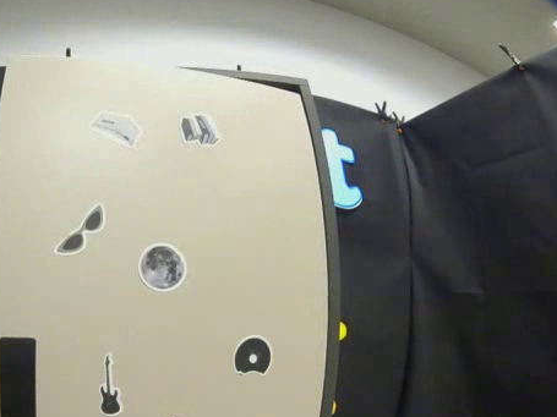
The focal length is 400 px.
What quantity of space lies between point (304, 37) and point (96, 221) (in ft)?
4.97

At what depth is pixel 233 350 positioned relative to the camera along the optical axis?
368 millimetres

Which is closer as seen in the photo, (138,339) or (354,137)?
(138,339)

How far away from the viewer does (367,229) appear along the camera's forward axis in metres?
1.25

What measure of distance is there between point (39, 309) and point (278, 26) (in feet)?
5.23

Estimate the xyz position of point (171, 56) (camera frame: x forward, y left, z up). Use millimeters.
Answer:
(1217, 286, 582)

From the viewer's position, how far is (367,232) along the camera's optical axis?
1246 mm

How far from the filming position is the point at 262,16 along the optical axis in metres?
1.52

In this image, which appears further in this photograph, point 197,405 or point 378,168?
point 378,168

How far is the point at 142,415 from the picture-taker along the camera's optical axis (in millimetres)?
297

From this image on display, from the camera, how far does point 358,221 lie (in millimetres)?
1245

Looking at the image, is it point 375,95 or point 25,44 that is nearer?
point 25,44

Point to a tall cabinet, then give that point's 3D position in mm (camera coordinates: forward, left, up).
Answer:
[159,335], at (331, 104, -131)

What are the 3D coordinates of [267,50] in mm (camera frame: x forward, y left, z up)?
(1420, -22, 676)

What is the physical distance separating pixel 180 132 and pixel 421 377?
1.10 metres

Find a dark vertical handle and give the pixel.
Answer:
(17,406)

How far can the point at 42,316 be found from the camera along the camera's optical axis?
279mm

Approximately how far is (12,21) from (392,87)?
145.4 centimetres

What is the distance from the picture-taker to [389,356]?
1136 millimetres
